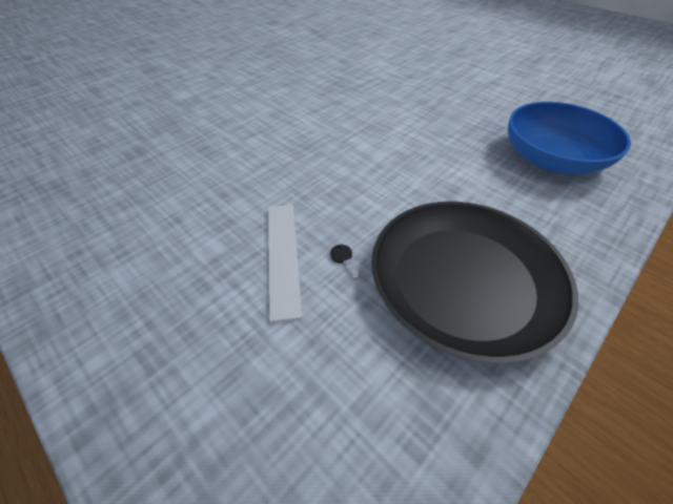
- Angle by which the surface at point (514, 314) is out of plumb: 90 deg
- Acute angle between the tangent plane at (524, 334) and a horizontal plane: 28 deg
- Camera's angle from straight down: 40 deg
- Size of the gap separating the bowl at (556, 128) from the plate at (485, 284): 0.093 m
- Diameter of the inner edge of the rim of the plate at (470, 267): 0.155 m
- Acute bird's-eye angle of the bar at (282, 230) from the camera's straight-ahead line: 7 deg
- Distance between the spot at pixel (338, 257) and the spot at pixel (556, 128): 0.340 m
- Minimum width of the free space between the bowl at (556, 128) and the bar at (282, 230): 0.256 m
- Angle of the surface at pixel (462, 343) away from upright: 58 deg
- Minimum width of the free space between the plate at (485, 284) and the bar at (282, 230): 0.062 m
